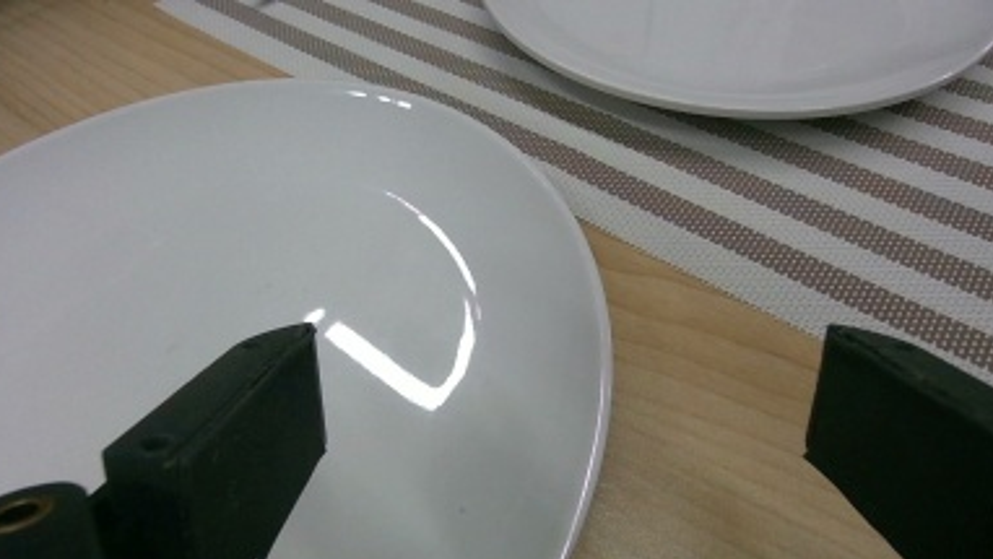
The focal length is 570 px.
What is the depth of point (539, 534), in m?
0.11
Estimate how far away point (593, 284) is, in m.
0.13
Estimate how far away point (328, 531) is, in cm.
12.1
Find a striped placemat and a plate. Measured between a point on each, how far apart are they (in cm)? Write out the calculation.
Striped placemat: pixel (874, 219), depth ≈ 17.0 cm
Plate: pixel (752, 58), depth ≈ 21.1 cm
Gap in the image plane ≈ 7.0 cm
Depth gap = 21.1 - 17.0 = 4.1 cm
Total distance = √(gap in the image plane² + depth gap²) = √(7.0² + 4.1²) = 8.1 cm
